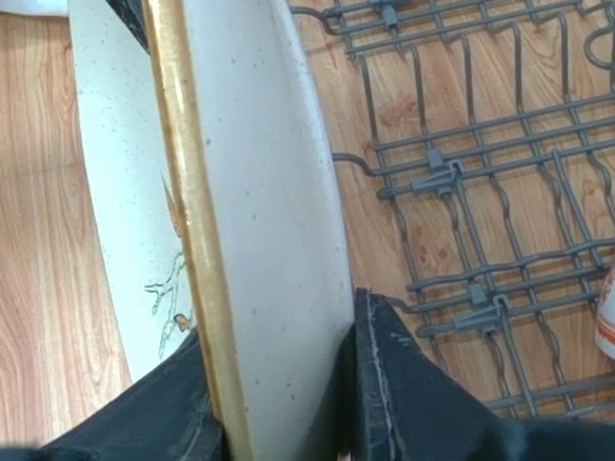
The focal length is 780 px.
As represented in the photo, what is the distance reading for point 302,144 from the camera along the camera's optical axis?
116 mm

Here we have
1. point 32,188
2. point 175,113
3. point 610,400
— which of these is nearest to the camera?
point 175,113

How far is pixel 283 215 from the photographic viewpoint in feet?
0.351

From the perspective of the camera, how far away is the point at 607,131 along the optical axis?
45.6 cm

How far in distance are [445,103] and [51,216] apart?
0.244m

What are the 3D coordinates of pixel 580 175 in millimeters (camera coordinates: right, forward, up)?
(156, 447, 32)

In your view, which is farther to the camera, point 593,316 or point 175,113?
point 593,316

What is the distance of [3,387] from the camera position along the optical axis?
16.71 inches

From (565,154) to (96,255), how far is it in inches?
10.82

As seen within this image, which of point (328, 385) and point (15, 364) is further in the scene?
point (15, 364)

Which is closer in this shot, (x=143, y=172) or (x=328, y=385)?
(x=328, y=385)

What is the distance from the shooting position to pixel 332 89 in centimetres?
48.0

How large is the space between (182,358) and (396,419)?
3.3cm

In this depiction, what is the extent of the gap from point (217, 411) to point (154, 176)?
15.6 cm

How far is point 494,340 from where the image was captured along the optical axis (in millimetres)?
414

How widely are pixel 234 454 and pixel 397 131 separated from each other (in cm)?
38.8

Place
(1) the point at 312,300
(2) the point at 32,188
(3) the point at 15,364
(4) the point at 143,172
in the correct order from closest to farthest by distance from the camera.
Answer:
(1) the point at 312,300 → (4) the point at 143,172 → (3) the point at 15,364 → (2) the point at 32,188

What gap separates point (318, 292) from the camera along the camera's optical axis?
0.376ft

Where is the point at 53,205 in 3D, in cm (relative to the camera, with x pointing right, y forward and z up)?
(-15.1, 46.5, 1.5)

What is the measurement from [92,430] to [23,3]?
460mm

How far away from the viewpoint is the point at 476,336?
16.37 inches

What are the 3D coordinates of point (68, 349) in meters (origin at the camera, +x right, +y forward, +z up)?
(-0.132, 0.430, -0.066)

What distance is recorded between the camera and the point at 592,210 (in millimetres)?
438
